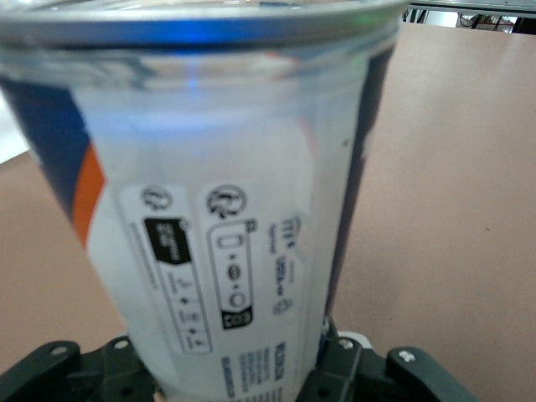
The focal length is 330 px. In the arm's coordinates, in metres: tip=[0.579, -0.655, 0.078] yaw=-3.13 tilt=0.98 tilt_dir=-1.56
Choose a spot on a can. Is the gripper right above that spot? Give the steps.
Can: at (196, 131)
Spot straight below the gripper: (255, 388)
Gap right in the image ≈ 0.000 m
Gap up in the image ≈ -0.044 m, ignoring height (the point only appears above the landing spot because of the viewpoint)
Image right, in the arm's axes = (cos(yaw), sin(yaw)) = (cos(-3.13), sin(-3.13)) = (-1.000, -0.012)
Image up, in the arm's axes = (-sin(yaw), cos(yaw)) = (0.012, -1.000)
Move = gap right * image right + gap up * image up = 0.000 * (-1.000, -0.012) + (-0.044) * (0.012, -1.000) = (-0.001, 0.044) m
Target = tip + move = (0.579, -0.655) + (-0.001, 0.044) = (0.578, -0.611) m
Distance to move = sqrt((-0.001)^2 + 0.044^2) = 0.044 m
Lined up (within 0.02 m)? 0.044 >= 0.02, so no
